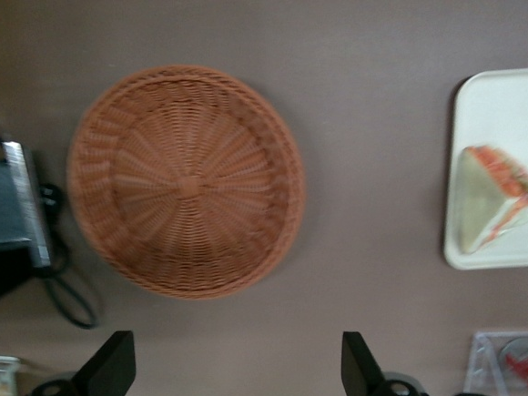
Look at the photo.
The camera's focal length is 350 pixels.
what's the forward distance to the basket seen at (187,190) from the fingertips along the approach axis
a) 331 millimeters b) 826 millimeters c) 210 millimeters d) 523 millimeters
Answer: a
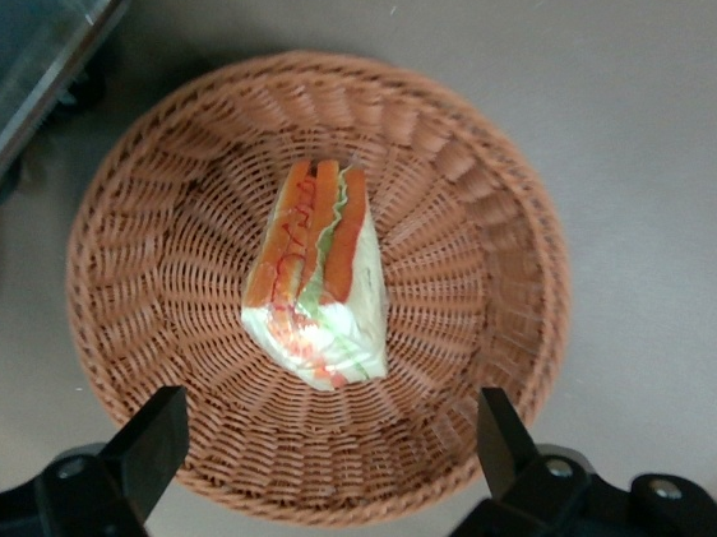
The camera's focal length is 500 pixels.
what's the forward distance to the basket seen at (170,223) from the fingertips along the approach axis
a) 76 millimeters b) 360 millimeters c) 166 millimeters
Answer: c
